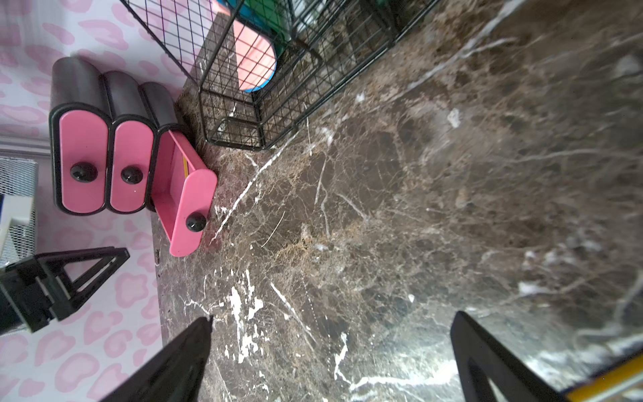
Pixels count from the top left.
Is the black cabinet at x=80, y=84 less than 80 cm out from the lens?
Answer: yes
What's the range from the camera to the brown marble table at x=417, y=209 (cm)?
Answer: Estimated at 16 cm.
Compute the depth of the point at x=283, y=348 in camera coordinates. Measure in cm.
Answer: Around 27 cm.
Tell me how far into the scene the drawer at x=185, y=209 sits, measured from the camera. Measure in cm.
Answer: Roughly 37 cm.
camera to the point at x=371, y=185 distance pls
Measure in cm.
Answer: Its depth is about 19 cm.
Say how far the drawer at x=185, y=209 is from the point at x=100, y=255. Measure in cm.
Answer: Just about 11 cm.
